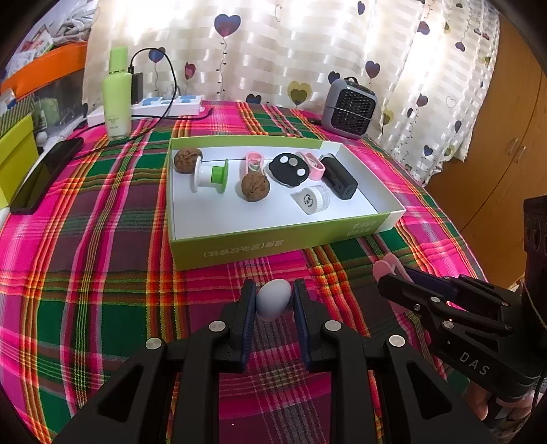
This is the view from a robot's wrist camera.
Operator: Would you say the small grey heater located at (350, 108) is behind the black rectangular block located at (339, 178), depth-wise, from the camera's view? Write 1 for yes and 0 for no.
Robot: 1
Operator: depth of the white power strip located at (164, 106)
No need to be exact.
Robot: 31 cm
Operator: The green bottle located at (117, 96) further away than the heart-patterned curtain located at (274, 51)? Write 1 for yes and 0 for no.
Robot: 0
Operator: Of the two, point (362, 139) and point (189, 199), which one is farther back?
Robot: point (362, 139)
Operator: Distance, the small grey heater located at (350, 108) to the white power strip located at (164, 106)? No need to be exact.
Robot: 38 cm
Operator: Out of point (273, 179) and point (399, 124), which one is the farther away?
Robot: point (399, 124)
